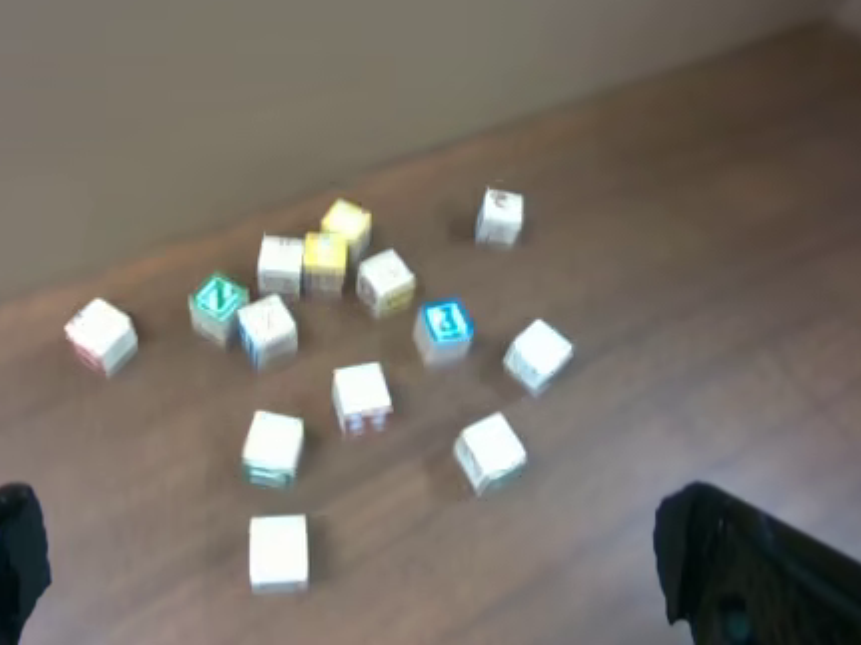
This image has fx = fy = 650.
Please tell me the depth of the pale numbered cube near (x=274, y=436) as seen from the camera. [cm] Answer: 38.3 cm.
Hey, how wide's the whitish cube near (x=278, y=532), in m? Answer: 0.031 m.
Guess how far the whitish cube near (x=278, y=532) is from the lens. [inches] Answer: 13.8 in.
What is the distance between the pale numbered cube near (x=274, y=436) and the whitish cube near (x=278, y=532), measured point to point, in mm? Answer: 55 mm.
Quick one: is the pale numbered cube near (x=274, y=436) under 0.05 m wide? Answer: Yes.
